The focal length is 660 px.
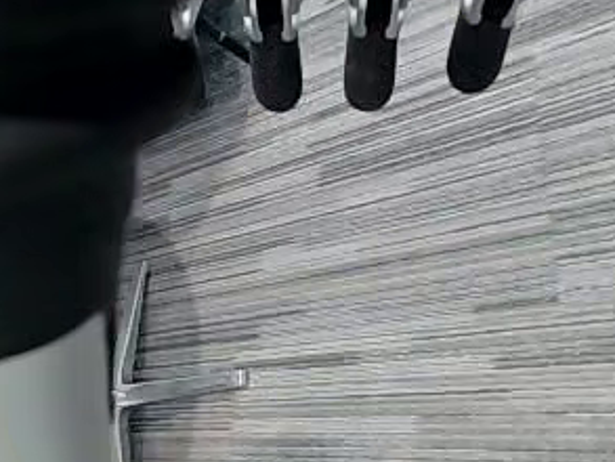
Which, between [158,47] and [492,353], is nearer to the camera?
[158,47]

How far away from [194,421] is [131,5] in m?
0.878

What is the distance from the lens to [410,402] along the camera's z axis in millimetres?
709

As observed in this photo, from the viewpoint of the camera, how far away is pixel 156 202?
3.352ft

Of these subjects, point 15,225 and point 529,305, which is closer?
point 15,225

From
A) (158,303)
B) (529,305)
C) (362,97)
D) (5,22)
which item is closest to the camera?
(5,22)

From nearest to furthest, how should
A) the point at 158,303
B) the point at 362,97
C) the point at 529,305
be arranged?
the point at 362,97, the point at 529,305, the point at 158,303

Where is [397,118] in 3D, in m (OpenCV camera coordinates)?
(0.107, -0.135, 0.806)

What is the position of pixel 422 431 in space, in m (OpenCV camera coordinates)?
(0.117, 0.204, 0.692)

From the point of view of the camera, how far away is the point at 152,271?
993mm

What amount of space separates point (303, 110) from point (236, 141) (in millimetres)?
119

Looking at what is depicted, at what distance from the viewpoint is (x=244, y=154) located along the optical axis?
938mm

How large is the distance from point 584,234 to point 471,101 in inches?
7.82

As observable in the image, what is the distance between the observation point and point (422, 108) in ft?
2.594

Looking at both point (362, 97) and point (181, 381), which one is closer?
point (362, 97)

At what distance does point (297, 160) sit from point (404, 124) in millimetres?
154

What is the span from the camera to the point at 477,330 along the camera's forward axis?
68.7cm

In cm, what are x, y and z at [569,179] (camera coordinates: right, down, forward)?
(25.3, -5.0, 67.4)

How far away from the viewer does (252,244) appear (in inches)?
35.05

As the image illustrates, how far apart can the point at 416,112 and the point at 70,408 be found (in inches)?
29.95

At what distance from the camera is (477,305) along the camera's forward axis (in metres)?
0.693

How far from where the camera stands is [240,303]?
0.879 meters

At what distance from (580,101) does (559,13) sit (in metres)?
0.108
